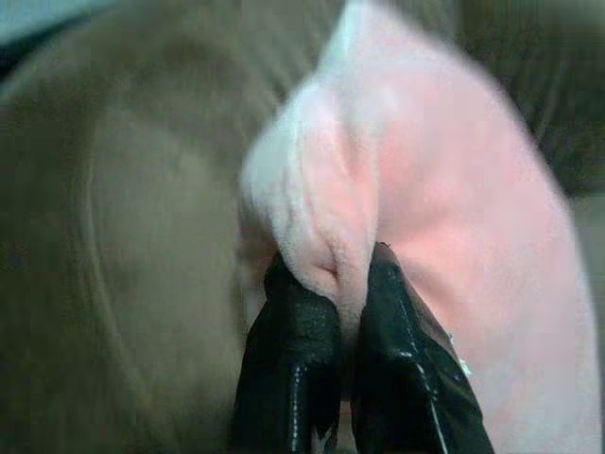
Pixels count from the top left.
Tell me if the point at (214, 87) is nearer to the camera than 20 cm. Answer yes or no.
no

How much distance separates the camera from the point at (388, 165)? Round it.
9 cm

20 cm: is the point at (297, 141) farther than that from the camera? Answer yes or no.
no

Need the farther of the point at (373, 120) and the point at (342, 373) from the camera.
the point at (373, 120)

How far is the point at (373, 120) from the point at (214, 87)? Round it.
29 cm

